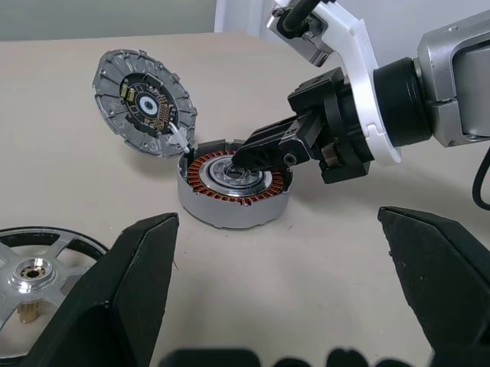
Input: narrower than 5 inches, the lid? (Y/N)
Output: Y.
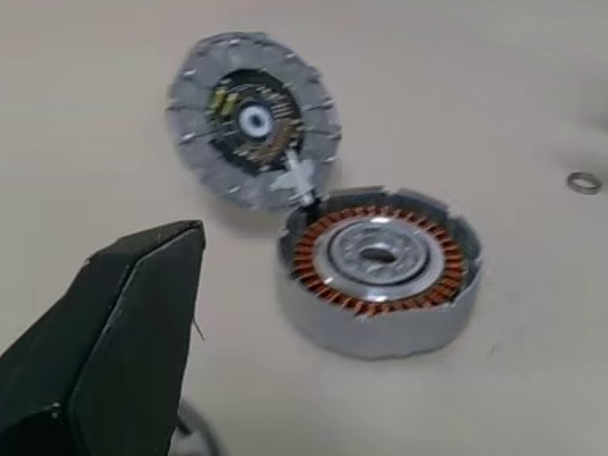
Input: narrower than 5 inches, the round plate at (249,108)? (Y/N)
Output: Y.
